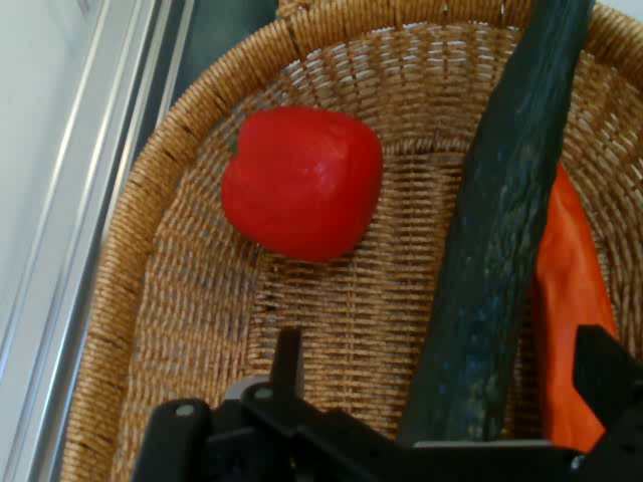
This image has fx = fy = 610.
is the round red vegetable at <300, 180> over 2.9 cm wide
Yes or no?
yes
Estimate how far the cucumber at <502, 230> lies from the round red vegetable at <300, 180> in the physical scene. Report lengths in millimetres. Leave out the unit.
85
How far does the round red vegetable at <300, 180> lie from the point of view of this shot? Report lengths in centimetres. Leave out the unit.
25.7
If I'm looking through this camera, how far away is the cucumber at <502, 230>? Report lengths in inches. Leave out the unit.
8.8
